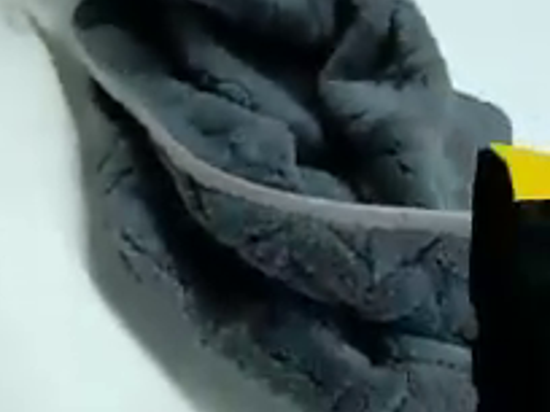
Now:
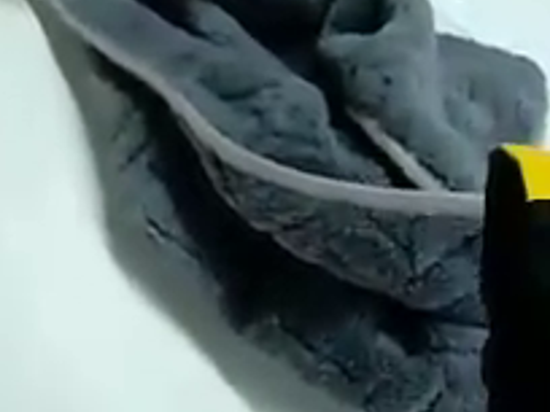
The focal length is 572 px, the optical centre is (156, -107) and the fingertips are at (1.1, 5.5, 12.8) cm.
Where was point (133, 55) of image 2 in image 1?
[123, 86]
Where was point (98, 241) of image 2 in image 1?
[81, 260]
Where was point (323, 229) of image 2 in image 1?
[288, 240]
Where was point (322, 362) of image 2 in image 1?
[290, 371]
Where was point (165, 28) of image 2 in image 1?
[155, 66]
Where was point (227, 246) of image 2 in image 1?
[196, 261]
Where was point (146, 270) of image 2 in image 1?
[123, 287]
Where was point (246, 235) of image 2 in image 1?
[214, 252]
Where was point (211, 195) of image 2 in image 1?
[184, 215]
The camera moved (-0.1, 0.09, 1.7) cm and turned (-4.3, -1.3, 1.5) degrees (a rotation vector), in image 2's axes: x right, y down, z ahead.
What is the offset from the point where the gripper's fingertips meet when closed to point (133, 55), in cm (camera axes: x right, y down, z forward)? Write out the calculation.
In image 1: (123, 86)
Lens distortion: too large to triangulate
Estimated depth ≈ 24.2 cm
Right of the camera ≈ -1.0 cm
Down from the camera ≈ 7.1 cm
From the fingertips = (right, down, depth) − fingertips = (-1.0, 7.1, 24.2) − (1.1, 5.5, 12.8) = (-2.1, 1.6, 11.4) cm
Between the fingers? no
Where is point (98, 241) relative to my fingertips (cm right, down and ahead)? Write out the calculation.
In image 1: (81, 260)
Lens distortion: too large to triangulate
Estimated depth ≈ 18.2 cm
Right of the camera ≈ -2.2 cm
Down from the camera ≈ 12.8 cm
From the fingertips = (right, down, depth) − fingertips = (-2.2, 12.8, 18.2) − (1.1, 5.5, 12.8) = (-3.3, 7.3, 5.4) cm
Between the fingers? no
